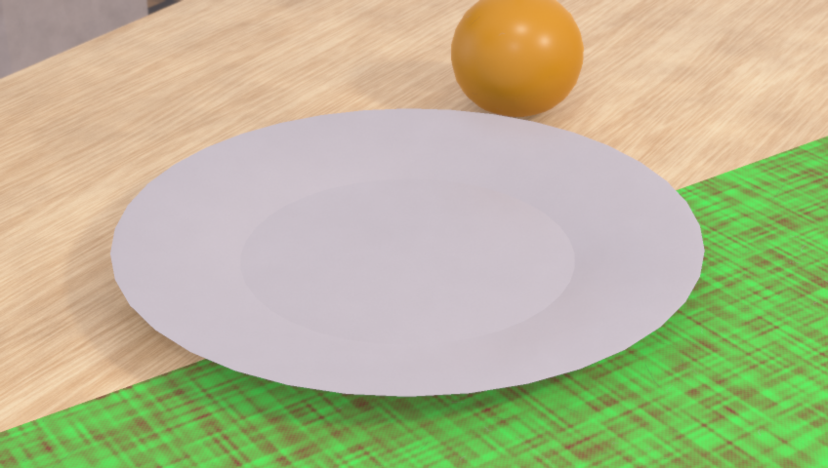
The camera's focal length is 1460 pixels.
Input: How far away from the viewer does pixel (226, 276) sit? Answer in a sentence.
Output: The distance from the camera to pixel (226, 276) comes out to 23.7 inches.
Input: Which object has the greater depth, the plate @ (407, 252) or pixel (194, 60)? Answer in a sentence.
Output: Of the plate @ (407, 252) and pixel (194, 60), the more remote from the camera is pixel (194, 60).
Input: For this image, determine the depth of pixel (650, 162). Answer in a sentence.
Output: Along the camera's viewing axis, pixel (650, 162) is 28.0 inches out.
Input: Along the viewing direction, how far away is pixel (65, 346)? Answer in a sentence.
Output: The camera sees pixel (65, 346) at a depth of 22.4 inches.
